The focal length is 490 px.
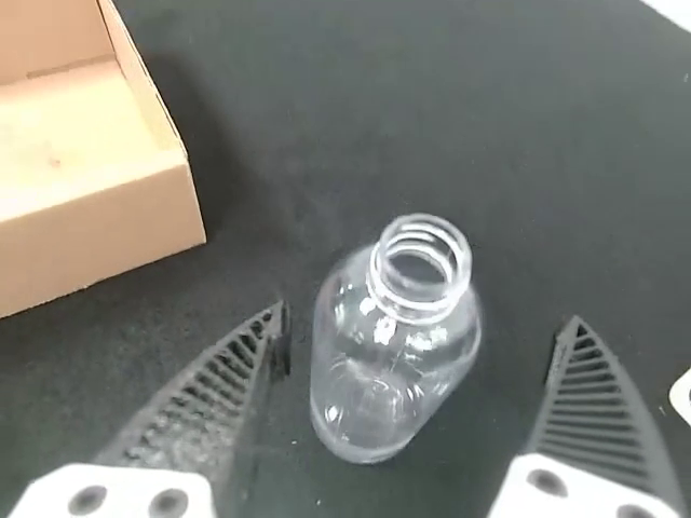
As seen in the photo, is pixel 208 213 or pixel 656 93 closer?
pixel 208 213

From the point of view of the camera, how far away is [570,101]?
28.3cm

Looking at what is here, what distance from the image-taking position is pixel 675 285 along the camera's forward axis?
21.9 cm

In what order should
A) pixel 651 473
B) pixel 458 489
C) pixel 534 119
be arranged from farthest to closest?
pixel 534 119 > pixel 458 489 > pixel 651 473

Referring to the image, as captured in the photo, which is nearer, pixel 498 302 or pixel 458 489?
pixel 458 489

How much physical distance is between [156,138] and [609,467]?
8.82 inches

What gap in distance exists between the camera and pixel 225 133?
25.6cm

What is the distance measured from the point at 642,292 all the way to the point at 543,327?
5.1 cm

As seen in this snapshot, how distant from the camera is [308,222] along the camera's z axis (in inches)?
8.97

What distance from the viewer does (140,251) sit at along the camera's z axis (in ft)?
0.665

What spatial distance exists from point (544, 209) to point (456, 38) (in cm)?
14.0

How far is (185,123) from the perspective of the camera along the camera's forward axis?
0.848 feet

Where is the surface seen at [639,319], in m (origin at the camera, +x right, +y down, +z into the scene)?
(0.128, 0.029, 0.210)

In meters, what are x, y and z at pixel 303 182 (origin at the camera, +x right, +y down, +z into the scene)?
(-0.018, -0.034, 0.240)

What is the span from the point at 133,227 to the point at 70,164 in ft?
0.257

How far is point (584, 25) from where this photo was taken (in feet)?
1.086

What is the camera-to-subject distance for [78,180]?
0.167 meters
